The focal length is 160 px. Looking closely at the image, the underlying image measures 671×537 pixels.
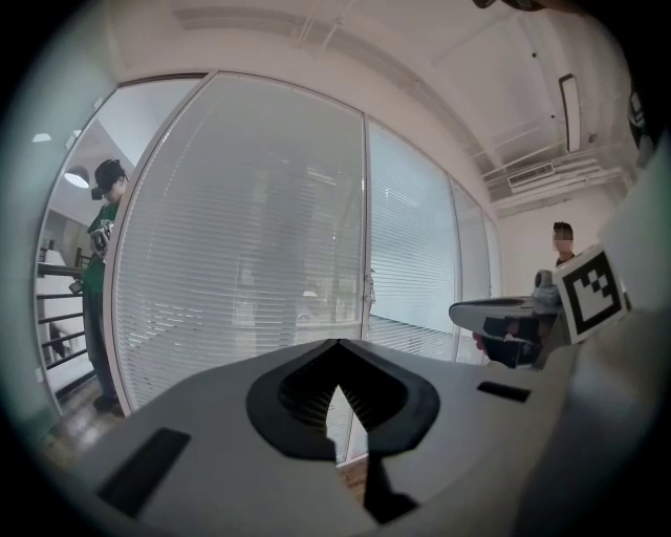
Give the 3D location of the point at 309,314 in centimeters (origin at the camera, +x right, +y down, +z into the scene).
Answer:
(-10.5, 18.6, 60.7)

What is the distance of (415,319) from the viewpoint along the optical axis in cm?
87.0

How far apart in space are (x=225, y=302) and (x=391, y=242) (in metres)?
0.81

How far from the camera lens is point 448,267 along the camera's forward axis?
1084 mm

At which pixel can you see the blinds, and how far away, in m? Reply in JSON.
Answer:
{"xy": [241, 251], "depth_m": 0.512}

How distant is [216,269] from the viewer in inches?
18.45

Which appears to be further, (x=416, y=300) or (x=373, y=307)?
(x=416, y=300)

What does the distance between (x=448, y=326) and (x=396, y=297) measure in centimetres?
66.1

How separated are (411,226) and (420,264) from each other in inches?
9.91

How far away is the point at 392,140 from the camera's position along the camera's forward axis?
3.174 feet

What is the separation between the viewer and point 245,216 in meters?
0.52

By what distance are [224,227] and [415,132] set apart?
1.77 m

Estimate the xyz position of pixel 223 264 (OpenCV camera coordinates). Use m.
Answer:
(-0.390, -0.009, 0.482)

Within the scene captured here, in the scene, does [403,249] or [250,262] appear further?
[403,249]

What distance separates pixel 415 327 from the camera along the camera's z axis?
86.5cm

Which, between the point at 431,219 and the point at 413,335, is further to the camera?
the point at 431,219

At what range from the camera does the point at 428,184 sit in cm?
109.1

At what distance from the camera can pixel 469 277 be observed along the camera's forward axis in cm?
127.4
